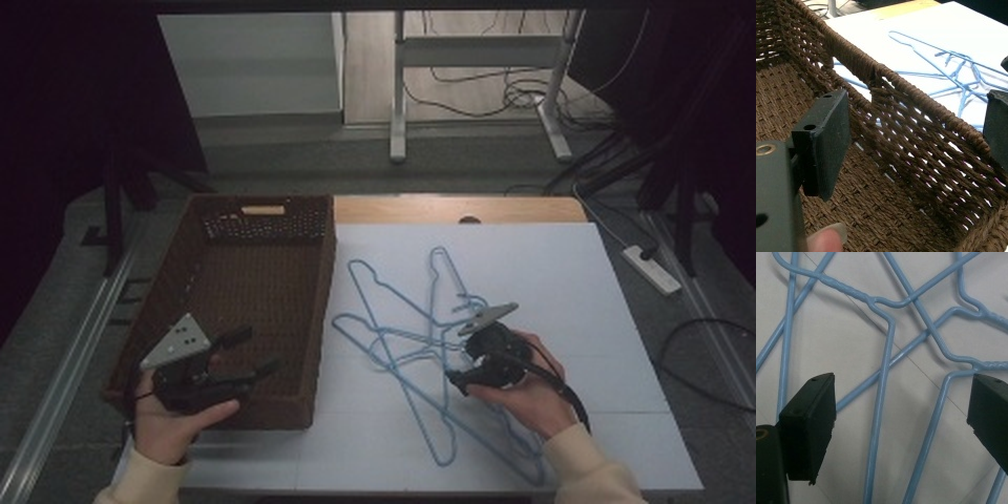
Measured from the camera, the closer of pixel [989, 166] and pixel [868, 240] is pixel [989, 166].
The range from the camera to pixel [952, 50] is 45.6 centimetres.
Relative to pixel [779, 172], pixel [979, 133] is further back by 7.6 centimetres.
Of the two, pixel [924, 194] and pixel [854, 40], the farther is pixel [854, 40].
